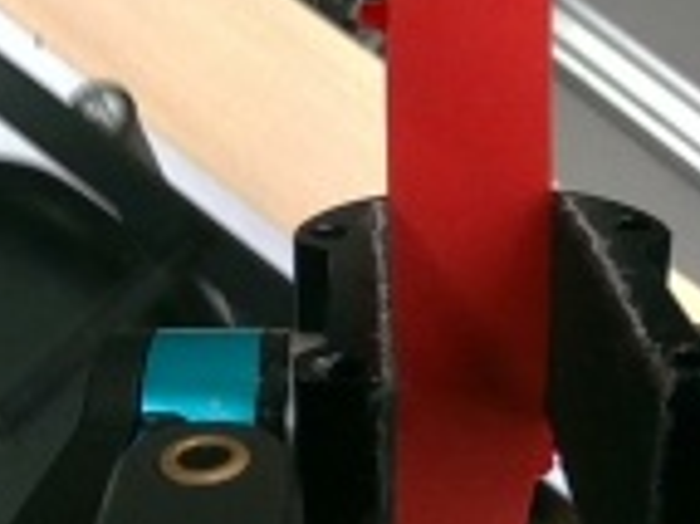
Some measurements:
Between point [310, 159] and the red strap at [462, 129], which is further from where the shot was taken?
Point [310, 159], I'd say.

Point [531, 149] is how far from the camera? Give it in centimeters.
Roughly 10.3 cm from the viewpoint.

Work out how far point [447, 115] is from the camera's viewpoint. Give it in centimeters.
10.3 cm.

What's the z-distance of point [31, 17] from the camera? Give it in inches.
Looks like 16.8 in.

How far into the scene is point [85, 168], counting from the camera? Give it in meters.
0.172 m or so.

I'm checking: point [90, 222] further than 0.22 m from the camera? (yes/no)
yes

